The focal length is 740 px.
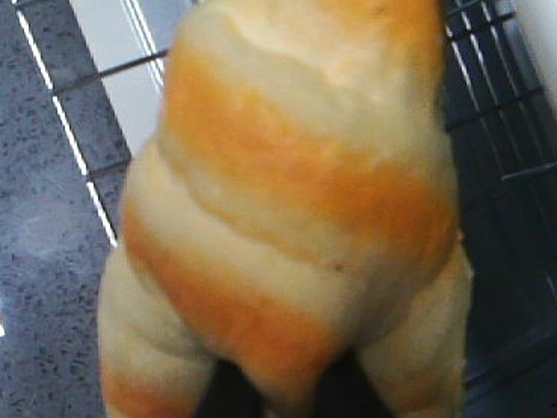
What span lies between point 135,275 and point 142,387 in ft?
0.060

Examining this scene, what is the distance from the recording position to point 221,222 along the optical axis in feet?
0.354

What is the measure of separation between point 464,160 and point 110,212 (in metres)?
0.130

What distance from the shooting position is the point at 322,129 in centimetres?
10.5

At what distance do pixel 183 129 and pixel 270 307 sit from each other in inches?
1.17

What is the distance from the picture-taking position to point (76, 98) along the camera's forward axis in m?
0.259

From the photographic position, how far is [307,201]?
0.105 m

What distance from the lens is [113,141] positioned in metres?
0.261

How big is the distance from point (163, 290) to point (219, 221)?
0.048 feet

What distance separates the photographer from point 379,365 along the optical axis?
11.8 cm

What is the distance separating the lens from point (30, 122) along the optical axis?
0.837 feet

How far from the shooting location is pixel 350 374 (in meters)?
0.103

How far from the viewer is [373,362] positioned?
0.118 m

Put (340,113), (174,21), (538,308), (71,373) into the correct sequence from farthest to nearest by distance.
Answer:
1. (538,308)
2. (71,373)
3. (174,21)
4. (340,113)

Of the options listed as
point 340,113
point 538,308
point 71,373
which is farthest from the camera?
point 538,308

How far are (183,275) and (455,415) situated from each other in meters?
0.055

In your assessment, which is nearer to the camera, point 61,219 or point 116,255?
point 116,255

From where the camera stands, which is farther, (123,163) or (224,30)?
(123,163)

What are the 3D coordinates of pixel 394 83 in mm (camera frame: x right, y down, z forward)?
(17, -18, 107)

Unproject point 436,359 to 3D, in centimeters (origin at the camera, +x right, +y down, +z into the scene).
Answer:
(2.6, 2.5, 12.1)

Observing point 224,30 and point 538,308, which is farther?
point 538,308

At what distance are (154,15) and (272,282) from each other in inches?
5.84

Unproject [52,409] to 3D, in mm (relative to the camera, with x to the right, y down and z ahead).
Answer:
(-75, 67, 249)
